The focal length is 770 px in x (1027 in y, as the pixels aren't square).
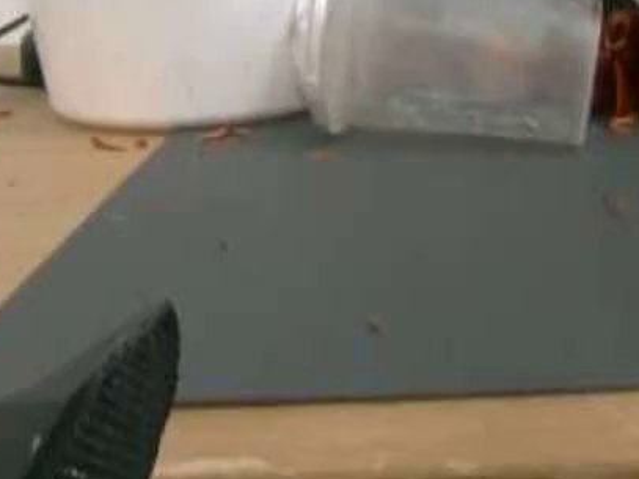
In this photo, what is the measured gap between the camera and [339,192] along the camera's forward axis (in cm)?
32.9

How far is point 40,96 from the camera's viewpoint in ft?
1.798

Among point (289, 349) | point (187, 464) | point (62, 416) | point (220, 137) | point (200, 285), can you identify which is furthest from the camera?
point (220, 137)

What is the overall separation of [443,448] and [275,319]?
0.073m

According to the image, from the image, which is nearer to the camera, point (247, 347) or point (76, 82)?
point (247, 347)

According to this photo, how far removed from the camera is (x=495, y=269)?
0.812ft

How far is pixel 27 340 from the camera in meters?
0.222

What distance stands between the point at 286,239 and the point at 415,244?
0.047 metres

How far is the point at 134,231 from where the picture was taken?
0.973ft

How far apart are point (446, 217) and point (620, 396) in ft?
0.406

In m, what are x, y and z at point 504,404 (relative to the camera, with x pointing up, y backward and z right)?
(-0.030, -0.179, 0.045)

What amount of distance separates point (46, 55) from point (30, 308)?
0.801ft

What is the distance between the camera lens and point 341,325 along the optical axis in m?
0.217

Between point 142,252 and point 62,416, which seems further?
point 142,252

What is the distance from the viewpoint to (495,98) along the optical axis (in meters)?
0.367

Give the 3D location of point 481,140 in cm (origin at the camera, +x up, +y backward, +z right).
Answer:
(3.9, -39.8, 8.6)

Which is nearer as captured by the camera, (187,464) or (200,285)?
(187,464)

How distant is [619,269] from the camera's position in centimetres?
24.2

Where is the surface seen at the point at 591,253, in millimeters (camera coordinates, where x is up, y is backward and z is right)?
(-4, -254, 94)

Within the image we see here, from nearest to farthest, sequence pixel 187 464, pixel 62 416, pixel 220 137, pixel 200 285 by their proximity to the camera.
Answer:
1. pixel 62 416
2. pixel 187 464
3. pixel 200 285
4. pixel 220 137

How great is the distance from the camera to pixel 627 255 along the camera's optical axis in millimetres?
253

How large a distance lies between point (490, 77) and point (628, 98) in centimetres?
12.2

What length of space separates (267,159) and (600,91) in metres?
0.204
